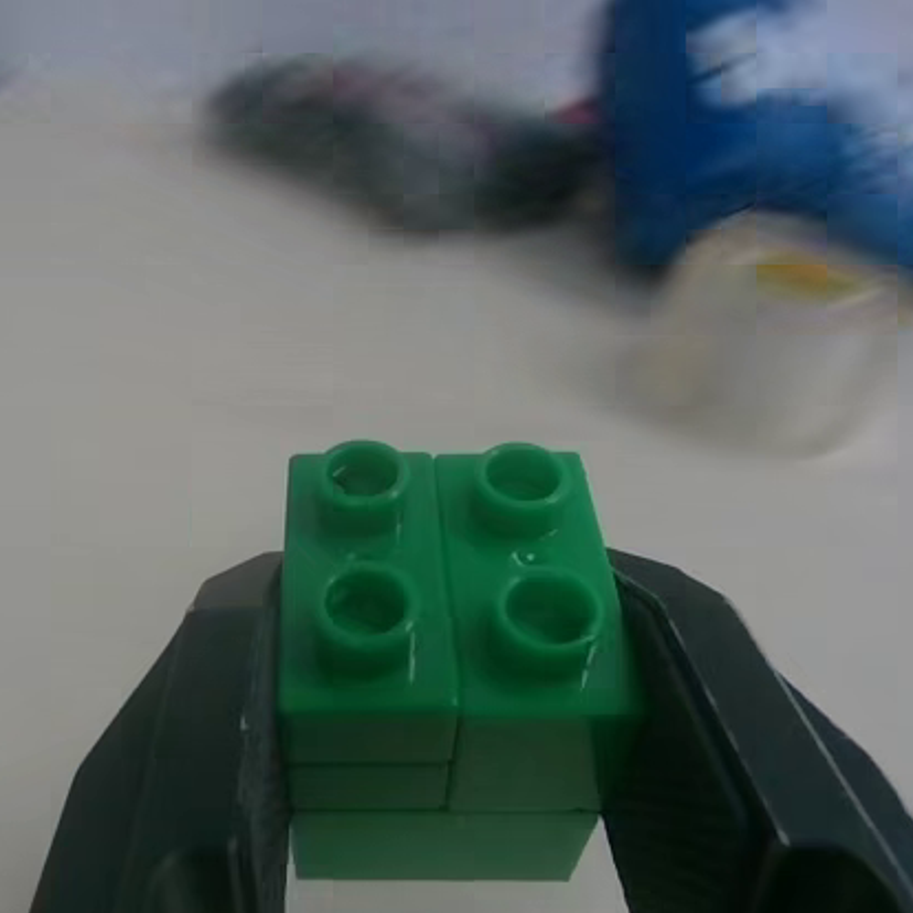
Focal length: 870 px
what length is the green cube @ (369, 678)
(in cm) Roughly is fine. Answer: 3 cm.
